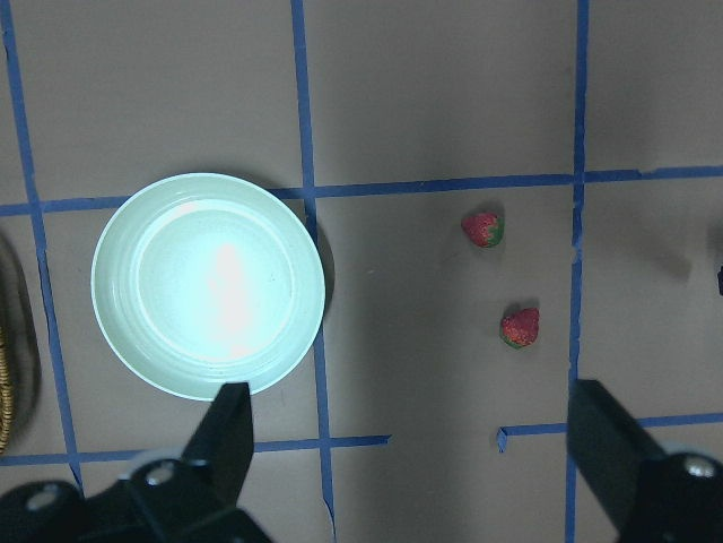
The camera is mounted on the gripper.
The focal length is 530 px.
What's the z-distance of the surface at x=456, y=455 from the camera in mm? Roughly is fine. 510mm or so.
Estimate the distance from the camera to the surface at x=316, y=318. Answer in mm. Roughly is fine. About 459mm.
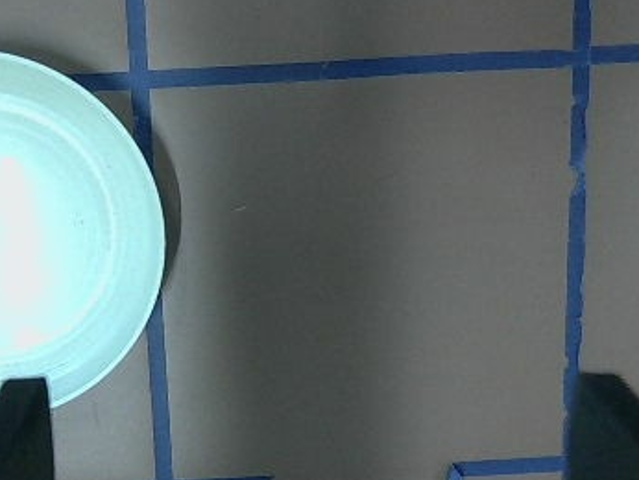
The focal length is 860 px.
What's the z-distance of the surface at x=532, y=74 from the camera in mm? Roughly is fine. 474mm or so.
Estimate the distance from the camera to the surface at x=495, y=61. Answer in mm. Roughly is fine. About 469mm.
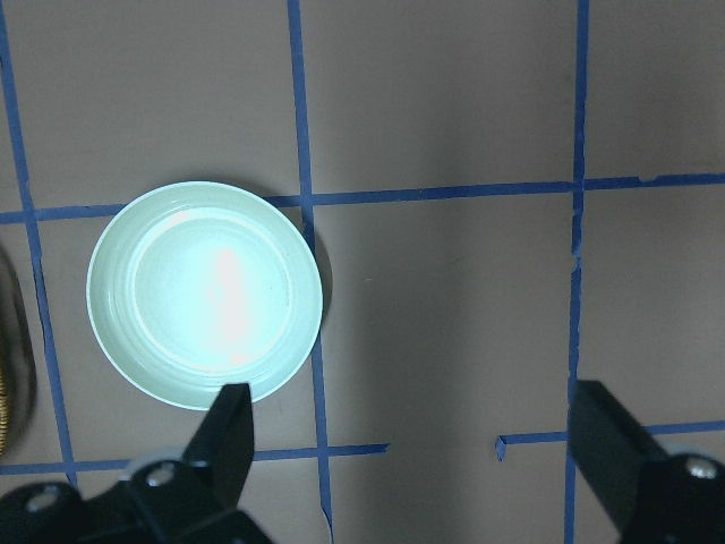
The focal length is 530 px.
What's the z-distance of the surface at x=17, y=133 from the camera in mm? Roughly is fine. 438mm or so.
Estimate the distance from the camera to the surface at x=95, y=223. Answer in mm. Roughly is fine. About 455mm.
